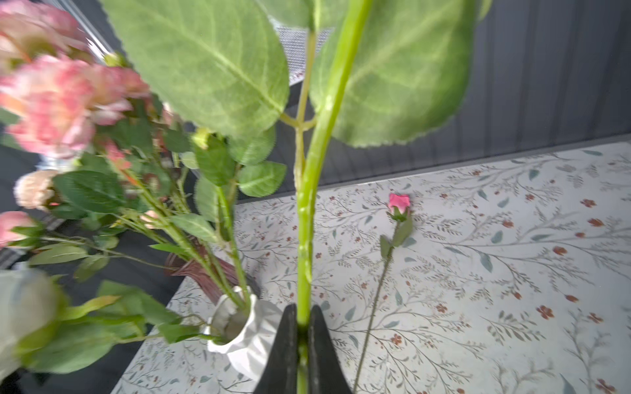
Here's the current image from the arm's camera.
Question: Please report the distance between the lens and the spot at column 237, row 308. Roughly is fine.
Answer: Around 29 cm

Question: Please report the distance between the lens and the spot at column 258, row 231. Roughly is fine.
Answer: Around 76 cm

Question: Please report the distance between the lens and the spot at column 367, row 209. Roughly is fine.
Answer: Around 60 cm

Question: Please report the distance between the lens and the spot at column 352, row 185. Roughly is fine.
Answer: Around 70 cm

